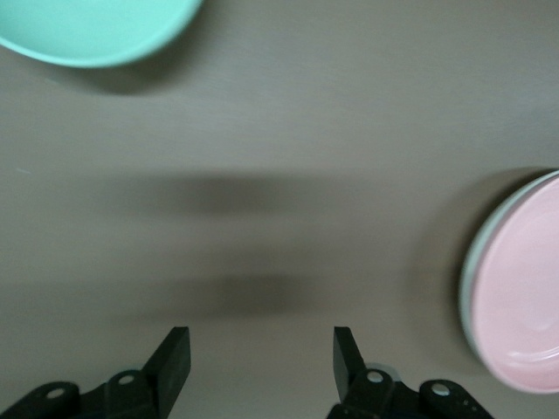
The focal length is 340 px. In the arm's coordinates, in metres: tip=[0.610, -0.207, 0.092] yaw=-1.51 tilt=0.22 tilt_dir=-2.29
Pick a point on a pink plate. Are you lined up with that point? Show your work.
Pink plate: at (509, 291)
Spot straight below the gripper: (248, 263)
Offset right in the picture ≈ 0.230 m
Offset up in the picture ≈ -0.044 m
Picture right, in the arm's axes = (cos(yaw), sin(yaw)) = (cos(-1.51), sin(-1.51)) = (0.061, -0.998)
Picture up, in the arm's axes = (-sin(yaw), cos(yaw)) = (0.998, 0.061)
Move = offset right · picture right + offset up · picture up = 0.230 · (0.061, -0.998) + (-0.044) · (0.998, 0.061) = (-0.030, -0.232) m
Target = tip + move = (0.610, -0.207) + (-0.030, -0.232) = (0.580, -0.439) m
Length of the move = √((-0.030)² + (-0.232)²) = 0.234 m
Lined up (within 0.02 m)? 0.234 ≥ 0.02, so no
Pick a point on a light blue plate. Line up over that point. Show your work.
Light blue plate: at (88, 34)
Spot straight below the gripper: (248, 263)
Offset right in the picture ≈ -0.089 m
Offset up in the picture ≈ 0.157 m
Picture right, in the arm's axes = (cos(yaw), sin(yaw)) = (cos(-1.51), sin(-1.51)) = (0.061, -0.998)
Picture up, in the arm's axes = (-sin(yaw), cos(yaw)) = (0.998, 0.061)
Move = offset right · picture right + offset up · picture up = -0.089 · (0.061, -0.998) + 0.157 · (0.998, 0.061) = (0.151, 0.098) m
Target = tip + move = (0.610, -0.207) + (0.151, 0.098) = (0.761, -0.109) m
Length of the move = √(0.151² + 0.098²) = 0.180 m
Already lined up (within 0.02 m)? 0.180 ≥ 0.02, so no
